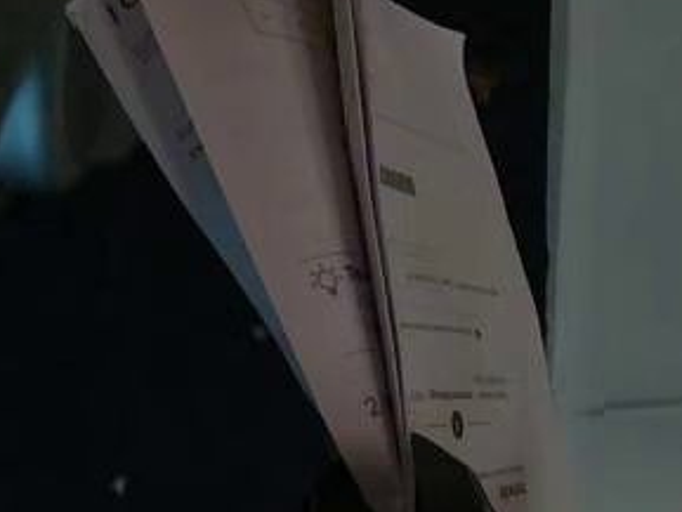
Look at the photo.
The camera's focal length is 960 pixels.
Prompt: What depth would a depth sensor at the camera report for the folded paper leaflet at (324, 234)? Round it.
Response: around 10 cm

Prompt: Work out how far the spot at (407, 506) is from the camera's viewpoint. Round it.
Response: around 8 cm

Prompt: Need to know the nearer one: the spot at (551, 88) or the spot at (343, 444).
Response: the spot at (343, 444)

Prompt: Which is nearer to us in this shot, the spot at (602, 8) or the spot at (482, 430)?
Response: the spot at (482, 430)

